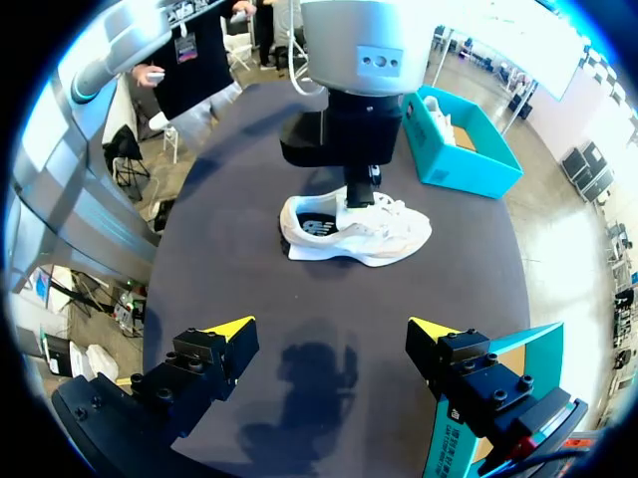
Point column 352, row 354 and point column 466, row 211 differ in depth, and the closer of them is point column 352, row 354.
Point column 494, row 213 and point column 226, row 310 differ in depth, and the closer of them is point column 226, row 310.
Point column 487, row 156 and the shoe at column 359, row 227 differ in depth, and the closer of them is the shoe at column 359, row 227.
Point column 361, row 224 and point column 327, row 86 differ in depth, and the closer of them is point column 327, row 86.
